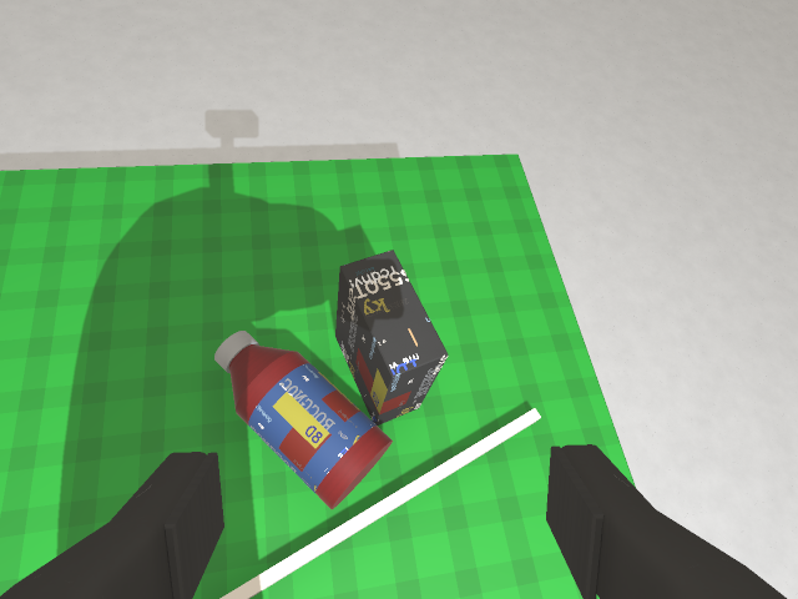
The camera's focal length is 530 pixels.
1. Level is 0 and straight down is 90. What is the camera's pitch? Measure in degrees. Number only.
60
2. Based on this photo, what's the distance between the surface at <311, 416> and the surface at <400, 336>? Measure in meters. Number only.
0.081
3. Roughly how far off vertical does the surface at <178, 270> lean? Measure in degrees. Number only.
90
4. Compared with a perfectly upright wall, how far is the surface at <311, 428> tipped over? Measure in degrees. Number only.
76
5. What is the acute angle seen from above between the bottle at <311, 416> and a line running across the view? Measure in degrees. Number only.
42
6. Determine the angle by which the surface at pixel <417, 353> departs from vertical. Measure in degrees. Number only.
90
